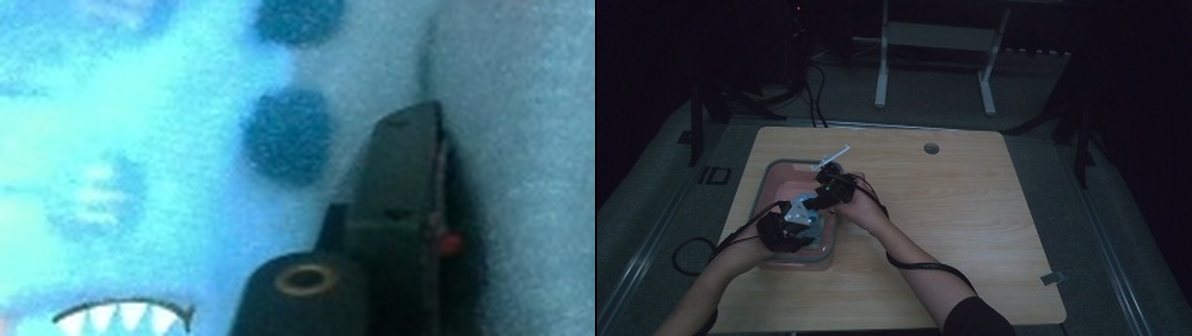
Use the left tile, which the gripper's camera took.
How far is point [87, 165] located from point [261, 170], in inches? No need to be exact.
Around 1 in, point to point.
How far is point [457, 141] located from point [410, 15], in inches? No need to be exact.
Around 1 in, point to point.
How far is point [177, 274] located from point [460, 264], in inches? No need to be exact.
Around 2 in, point to point.
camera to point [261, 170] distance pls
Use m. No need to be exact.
The depth is 0.11 m.
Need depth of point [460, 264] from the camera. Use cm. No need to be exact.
Roughly 9 cm.
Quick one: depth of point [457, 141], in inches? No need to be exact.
4 in or so.
